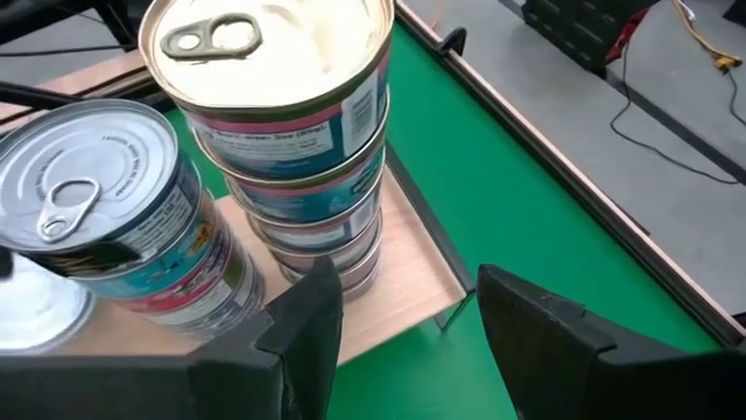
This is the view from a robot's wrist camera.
<question>Which side border of the image, left or right, has less space between it and the silver lid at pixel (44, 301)? Answer in JSON.</question>
<answer>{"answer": "left"}</answer>
<question>If a marble started at the silver lid and rolled straight toward the left edge of the photo, would it cross the photo's centre line? Answer in JSON.</question>
<answer>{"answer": "no"}</answer>
